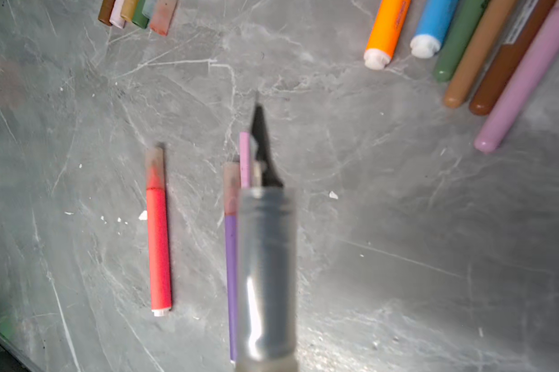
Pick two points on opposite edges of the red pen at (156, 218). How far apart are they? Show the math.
Real span: about 13.3 cm
Endpoints: (153, 148), (162, 315)
Apparent span = sqrt((162 - 153)^2 + (315 - 148)^2) = 167 px
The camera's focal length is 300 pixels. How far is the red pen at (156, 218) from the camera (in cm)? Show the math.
Distance from the camera = focal length * real span / apparent span = 300 * 13.3 / 167 = 23.9 cm
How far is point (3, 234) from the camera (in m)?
0.423
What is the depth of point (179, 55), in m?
0.270
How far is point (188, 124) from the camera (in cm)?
25.8
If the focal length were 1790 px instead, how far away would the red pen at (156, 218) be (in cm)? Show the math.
Distance from the camera = focal length * real span / apparent span = 1790 * 13.3 / 167 = 142.6 cm
